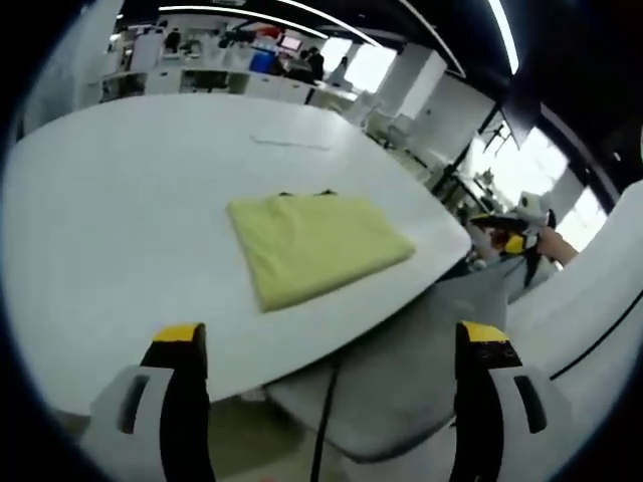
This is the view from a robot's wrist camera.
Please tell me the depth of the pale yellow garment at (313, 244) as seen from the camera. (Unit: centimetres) 36.8 cm
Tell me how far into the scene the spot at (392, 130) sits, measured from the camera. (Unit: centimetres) 337.8 cm
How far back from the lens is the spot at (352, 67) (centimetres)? 449.7 cm
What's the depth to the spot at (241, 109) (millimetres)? 726 mm
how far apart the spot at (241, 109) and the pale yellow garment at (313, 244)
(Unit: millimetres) 738 mm
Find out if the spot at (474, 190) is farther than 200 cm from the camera no
